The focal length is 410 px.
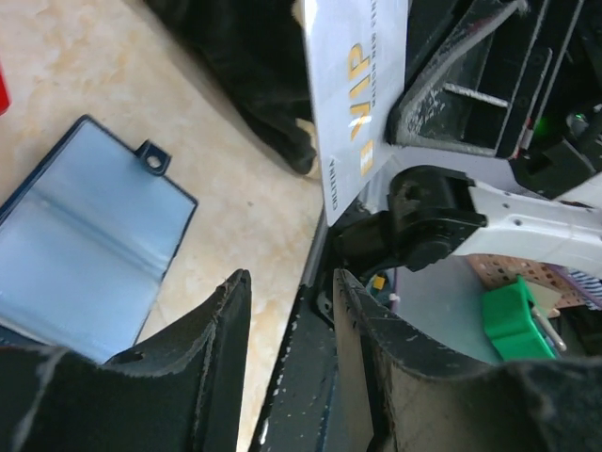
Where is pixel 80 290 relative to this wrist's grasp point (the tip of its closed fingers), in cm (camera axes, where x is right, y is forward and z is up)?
(-12.3, 7.9, -1.8)

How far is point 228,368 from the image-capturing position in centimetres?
9.2

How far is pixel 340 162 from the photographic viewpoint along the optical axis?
0.407ft

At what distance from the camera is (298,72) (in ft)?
1.277

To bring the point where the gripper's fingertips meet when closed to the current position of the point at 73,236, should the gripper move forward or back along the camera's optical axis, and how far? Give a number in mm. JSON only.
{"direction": "forward", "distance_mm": 88}

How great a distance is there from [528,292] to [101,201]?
75.6cm

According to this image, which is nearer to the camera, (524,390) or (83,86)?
(524,390)

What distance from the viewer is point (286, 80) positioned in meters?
0.392

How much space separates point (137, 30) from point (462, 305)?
2.058ft

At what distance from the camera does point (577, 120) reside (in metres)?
0.274

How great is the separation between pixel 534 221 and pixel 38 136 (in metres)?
0.421

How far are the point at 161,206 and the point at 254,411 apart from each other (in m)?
0.166

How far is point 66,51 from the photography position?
11.44 inches

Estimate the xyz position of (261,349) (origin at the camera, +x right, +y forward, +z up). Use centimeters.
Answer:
(-3.2, 32.9, -10.1)

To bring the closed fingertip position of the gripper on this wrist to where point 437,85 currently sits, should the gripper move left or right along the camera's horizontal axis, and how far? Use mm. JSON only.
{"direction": "right", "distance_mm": 54}

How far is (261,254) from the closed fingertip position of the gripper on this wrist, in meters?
0.227

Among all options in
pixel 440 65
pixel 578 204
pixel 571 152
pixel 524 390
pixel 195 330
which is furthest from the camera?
pixel 578 204

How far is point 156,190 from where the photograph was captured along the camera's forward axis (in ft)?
0.961

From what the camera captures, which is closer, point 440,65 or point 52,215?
point 440,65

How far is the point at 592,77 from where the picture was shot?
0.252 m

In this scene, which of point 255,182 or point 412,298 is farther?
point 412,298

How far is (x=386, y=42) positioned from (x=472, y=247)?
1.037ft

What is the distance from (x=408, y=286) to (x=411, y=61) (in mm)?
461

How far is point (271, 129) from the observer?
427 millimetres

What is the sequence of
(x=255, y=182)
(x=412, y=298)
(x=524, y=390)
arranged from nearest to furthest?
(x=524, y=390)
(x=255, y=182)
(x=412, y=298)

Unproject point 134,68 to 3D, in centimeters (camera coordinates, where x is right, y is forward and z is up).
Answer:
(-14.0, 33.7, 13.3)

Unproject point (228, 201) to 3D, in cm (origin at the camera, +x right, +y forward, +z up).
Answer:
(-6.6, 36.6, 2.2)
